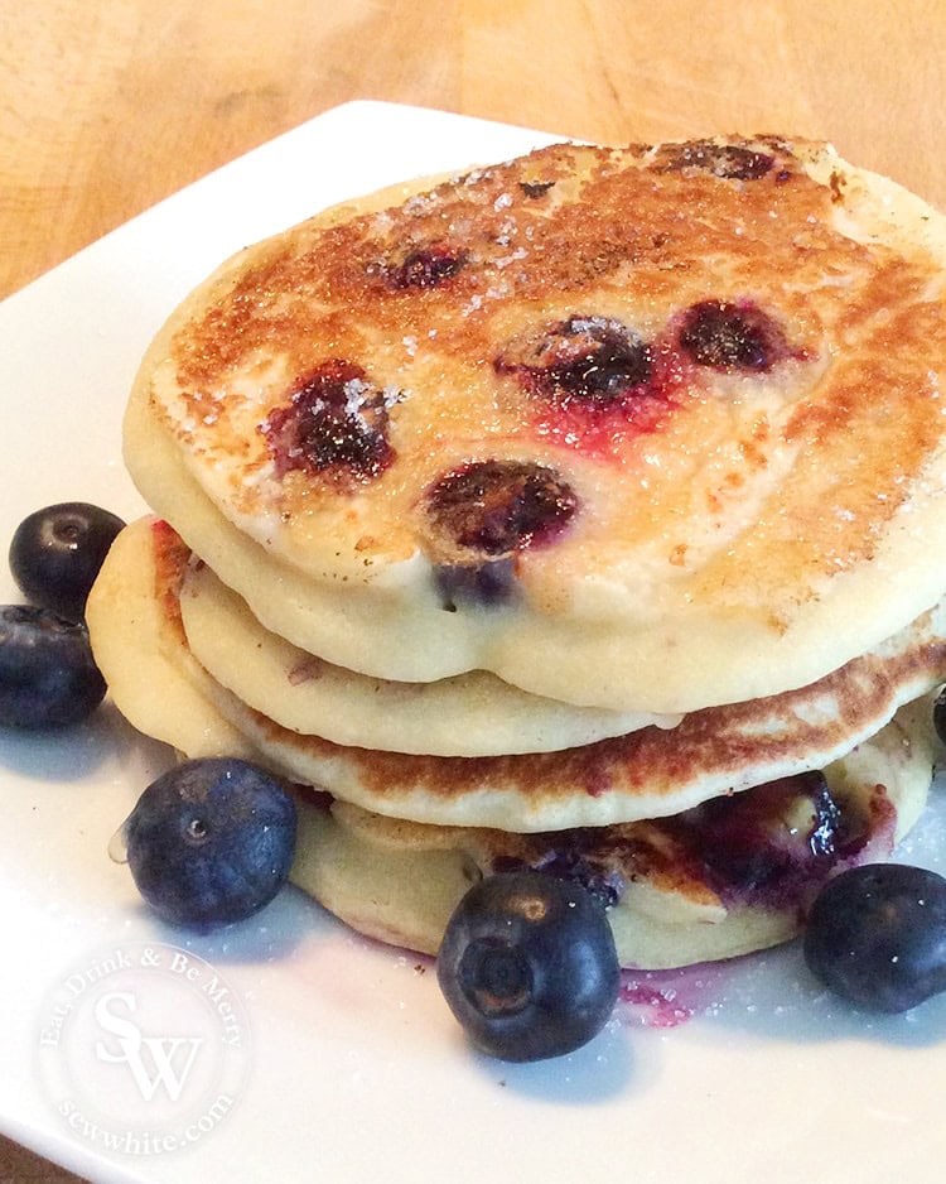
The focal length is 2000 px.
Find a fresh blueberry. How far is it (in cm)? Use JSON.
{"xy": [530, 964], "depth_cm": 17.0}
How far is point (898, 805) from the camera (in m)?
0.192
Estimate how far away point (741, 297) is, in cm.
19.5
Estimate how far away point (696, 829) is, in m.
0.188
